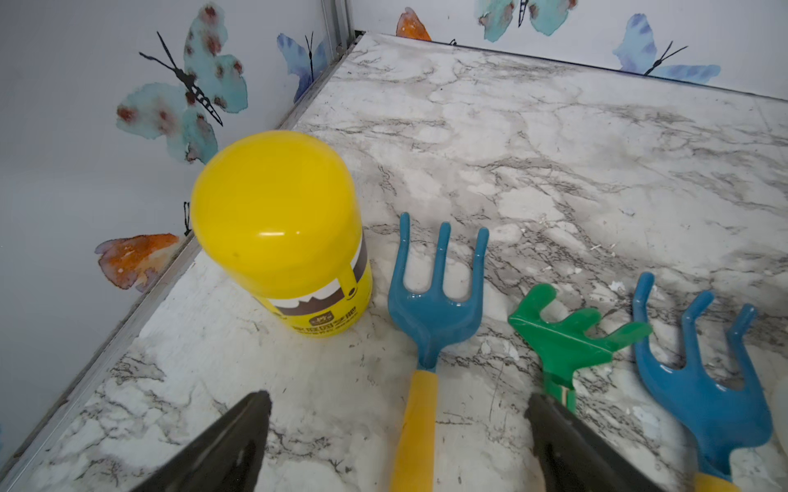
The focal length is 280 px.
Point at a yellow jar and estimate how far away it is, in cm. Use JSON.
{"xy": [275, 206], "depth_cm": 11.3}
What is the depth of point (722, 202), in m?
0.262
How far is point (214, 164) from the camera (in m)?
0.121
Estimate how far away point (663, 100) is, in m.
0.341
